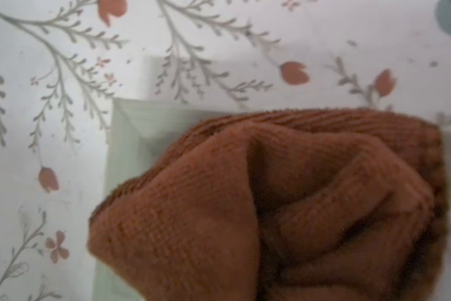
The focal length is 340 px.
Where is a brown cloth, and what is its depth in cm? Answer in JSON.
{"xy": [219, 244], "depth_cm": 7.7}
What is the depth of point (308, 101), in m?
0.114
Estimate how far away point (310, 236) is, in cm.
9.0
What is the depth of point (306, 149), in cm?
9.2
